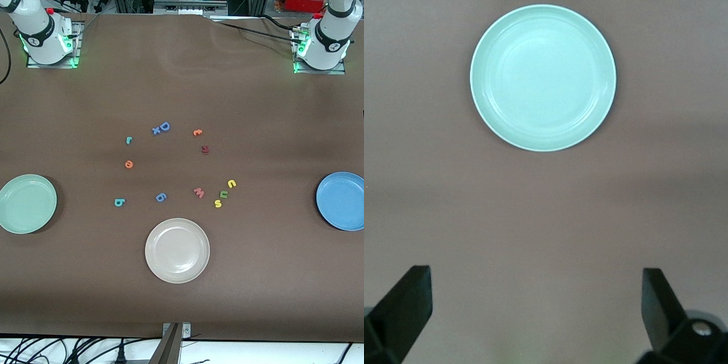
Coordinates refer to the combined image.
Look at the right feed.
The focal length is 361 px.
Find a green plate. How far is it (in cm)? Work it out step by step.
Position in the image: (543, 77)
Opposite edges: (543, 5), (543, 151)
Span in pixels = 151 - 5 = 146 px
Physical span: about 19.9 cm
Distance = focal length * physical span / span in pixels = 361 * 19.9 / 146 = 49.2 cm
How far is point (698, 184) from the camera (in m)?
0.556
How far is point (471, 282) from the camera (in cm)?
59.5
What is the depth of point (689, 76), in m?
0.515
